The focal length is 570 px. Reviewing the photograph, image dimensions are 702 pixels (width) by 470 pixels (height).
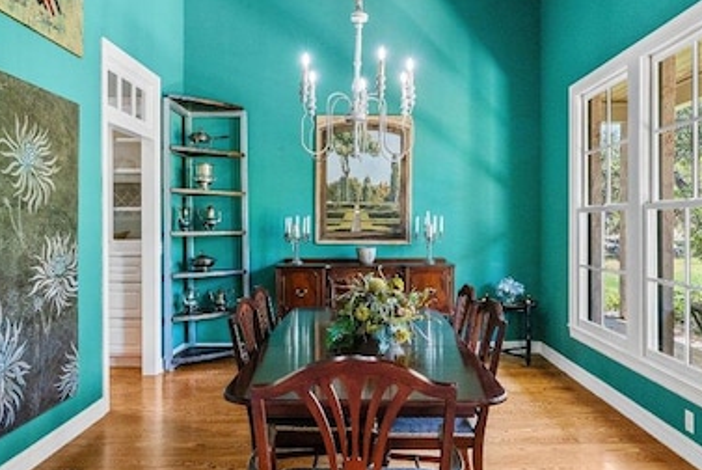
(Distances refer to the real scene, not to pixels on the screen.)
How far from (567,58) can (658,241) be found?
2041mm

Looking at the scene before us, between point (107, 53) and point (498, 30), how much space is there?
360 cm

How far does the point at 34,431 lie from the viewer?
3.07 meters

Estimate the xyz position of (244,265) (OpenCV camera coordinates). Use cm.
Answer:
(-101, 29, 549)

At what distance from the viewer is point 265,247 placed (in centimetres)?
557

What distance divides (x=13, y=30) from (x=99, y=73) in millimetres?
907

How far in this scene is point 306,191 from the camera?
5.58 m

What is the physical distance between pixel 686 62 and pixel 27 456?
424 cm

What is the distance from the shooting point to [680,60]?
3.34 meters

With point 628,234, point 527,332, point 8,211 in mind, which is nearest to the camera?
point 8,211

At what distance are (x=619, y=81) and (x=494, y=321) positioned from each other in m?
2.48

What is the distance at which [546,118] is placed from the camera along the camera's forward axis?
5.41 meters

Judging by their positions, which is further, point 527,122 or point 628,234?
point 527,122

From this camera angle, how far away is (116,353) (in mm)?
5159

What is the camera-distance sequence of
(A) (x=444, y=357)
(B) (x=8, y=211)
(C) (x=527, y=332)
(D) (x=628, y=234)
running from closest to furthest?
1. (A) (x=444, y=357)
2. (B) (x=8, y=211)
3. (D) (x=628, y=234)
4. (C) (x=527, y=332)

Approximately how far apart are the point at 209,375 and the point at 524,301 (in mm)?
2874

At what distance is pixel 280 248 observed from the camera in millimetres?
5574

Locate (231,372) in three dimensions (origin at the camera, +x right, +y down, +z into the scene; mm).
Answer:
(-1011, 1166, 4885)

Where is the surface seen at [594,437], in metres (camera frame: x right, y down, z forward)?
(1.46, 1.20, 3.35)

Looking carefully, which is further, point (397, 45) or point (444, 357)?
point (397, 45)

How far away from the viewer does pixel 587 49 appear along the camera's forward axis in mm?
4424

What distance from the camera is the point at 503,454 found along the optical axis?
3124mm

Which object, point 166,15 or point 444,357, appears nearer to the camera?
point 444,357
